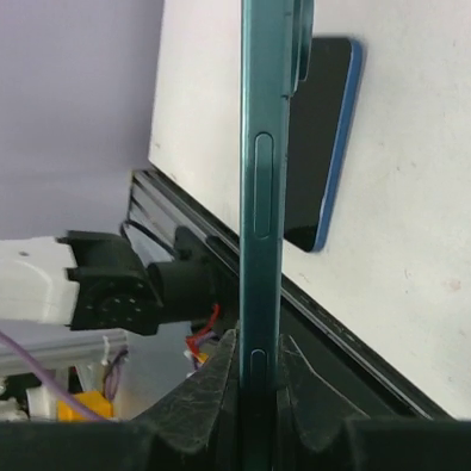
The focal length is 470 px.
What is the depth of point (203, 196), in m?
0.501
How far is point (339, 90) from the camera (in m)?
0.307
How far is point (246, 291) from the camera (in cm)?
9.4
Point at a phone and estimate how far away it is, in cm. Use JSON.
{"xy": [322, 106], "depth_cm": 32.1}
